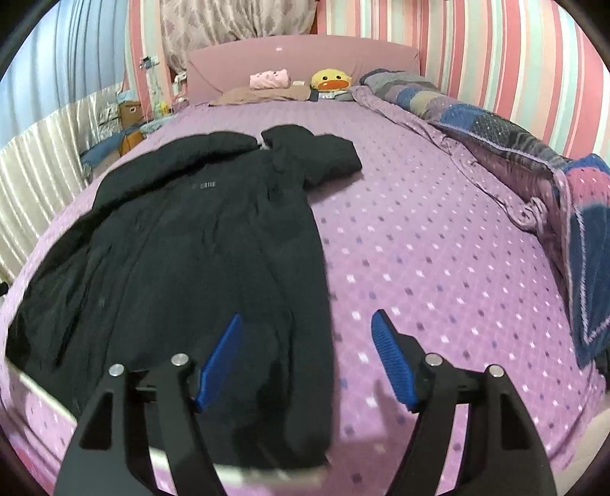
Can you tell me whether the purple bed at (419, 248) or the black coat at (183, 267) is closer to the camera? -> The closer one is the black coat.
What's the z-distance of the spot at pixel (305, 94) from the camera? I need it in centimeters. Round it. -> It's 134 centimeters away.
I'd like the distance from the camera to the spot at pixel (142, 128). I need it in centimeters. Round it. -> That's 146 centimeters.
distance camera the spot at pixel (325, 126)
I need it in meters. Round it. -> Roughly 0.80 meters from the viewpoint.
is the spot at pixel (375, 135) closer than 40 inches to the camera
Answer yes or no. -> Yes.
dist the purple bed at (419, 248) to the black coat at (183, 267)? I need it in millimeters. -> Around 324 millimeters, point to point.
